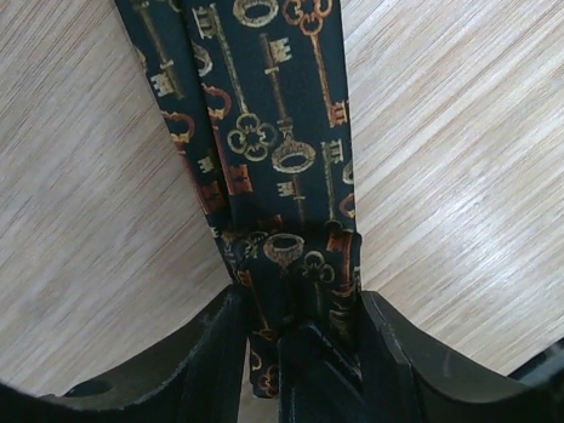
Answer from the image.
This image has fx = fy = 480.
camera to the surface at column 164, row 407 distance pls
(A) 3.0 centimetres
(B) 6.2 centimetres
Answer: B
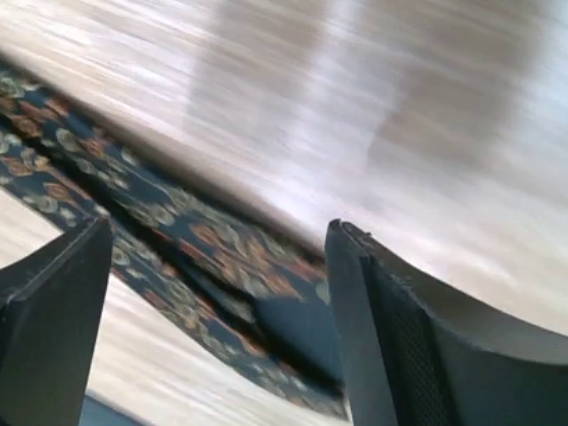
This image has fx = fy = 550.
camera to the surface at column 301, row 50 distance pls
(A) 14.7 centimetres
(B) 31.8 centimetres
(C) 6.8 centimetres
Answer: A
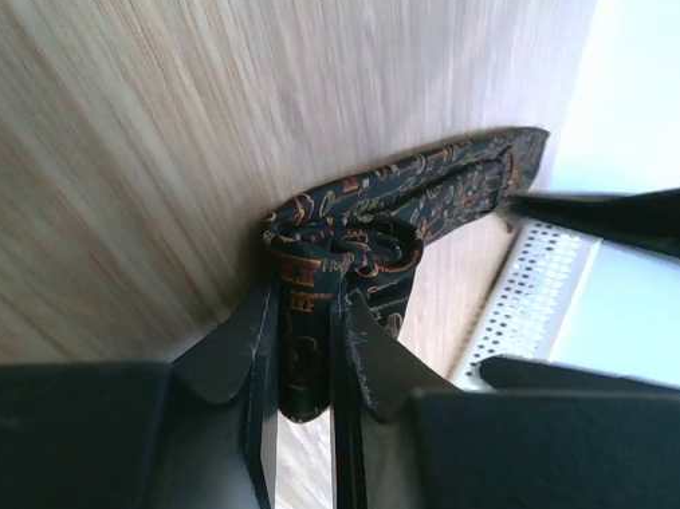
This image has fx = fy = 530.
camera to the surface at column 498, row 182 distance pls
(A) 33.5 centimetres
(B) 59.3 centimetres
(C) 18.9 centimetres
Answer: A
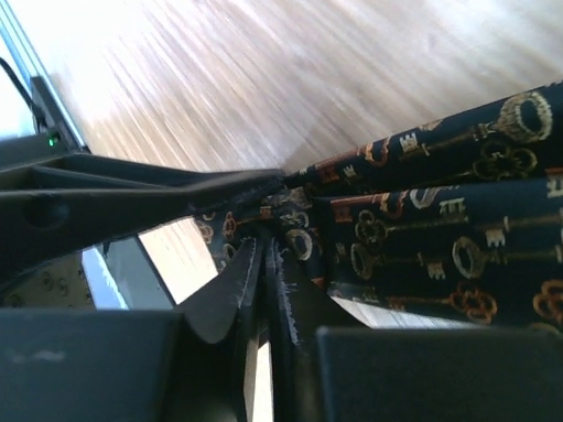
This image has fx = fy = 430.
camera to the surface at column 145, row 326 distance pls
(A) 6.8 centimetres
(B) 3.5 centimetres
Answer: B
